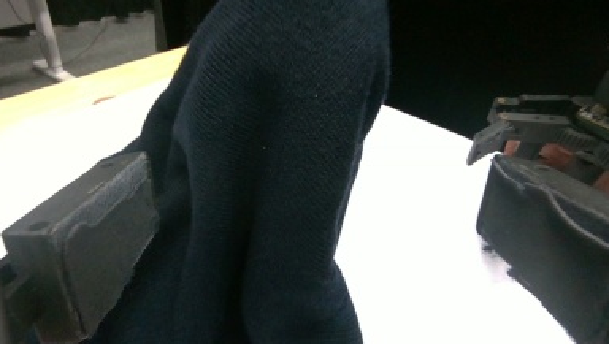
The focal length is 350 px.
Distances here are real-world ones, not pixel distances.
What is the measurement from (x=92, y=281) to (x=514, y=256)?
0.092m

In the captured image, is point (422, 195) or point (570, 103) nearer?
point (570, 103)

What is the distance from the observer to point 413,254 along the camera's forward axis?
0.304 metres

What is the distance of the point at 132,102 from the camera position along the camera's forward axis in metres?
0.402

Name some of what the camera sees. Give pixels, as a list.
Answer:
- cloth (273, 186)

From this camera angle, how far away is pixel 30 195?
0.884 ft

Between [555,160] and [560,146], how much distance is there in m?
0.016

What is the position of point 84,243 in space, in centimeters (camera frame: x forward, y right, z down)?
(6.3, -4.2, 1.4)

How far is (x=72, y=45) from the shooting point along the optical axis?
1.859 m

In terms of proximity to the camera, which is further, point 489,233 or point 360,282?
point 360,282

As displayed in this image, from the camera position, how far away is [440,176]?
1.308 ft

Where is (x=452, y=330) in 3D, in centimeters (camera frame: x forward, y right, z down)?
(25.5, 10.9, 11.7)

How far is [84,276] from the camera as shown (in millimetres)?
63

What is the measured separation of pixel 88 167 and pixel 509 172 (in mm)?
333

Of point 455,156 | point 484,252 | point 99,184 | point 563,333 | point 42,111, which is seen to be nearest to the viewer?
point 99,184

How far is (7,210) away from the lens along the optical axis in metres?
0.254

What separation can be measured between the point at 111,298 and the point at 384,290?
23.4 centimetres

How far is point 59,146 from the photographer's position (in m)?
0.319
